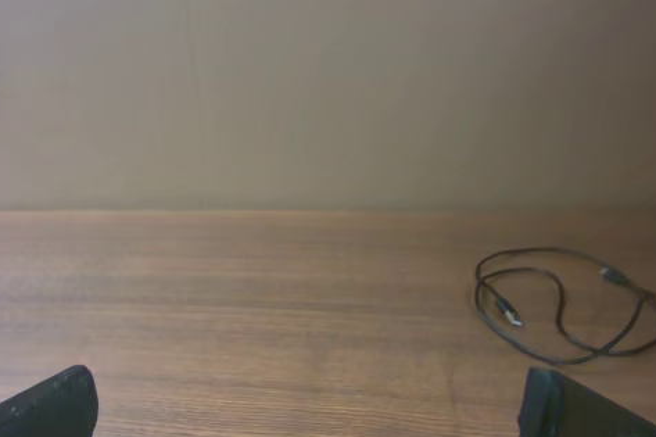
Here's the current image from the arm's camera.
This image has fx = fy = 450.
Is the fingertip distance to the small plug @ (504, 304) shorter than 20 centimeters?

no

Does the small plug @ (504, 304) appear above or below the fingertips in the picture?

above

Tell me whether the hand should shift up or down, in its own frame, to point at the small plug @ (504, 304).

down

